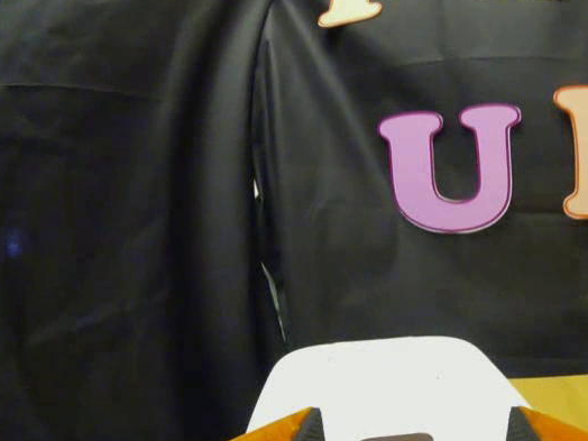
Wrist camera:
In this picture, how far from the camera is the point at (181, 222), in millimeters? Leave out the unit. 669
What's the length of the vector from the point at (205, 276) to the point at (170, 325), in millimeters? Leave out the unit. 147
Along the viewing direction, how far away is the point at (469, 184), in millimeters? Leave out the unit. 640
Compute the depth of the point at (148, 119) in camera coordinates. In millimeters, please. Leave out the unit. 590
For this image, determine the depth of the point at (205, 276). In millimeters, please. Leave out the unit. 712
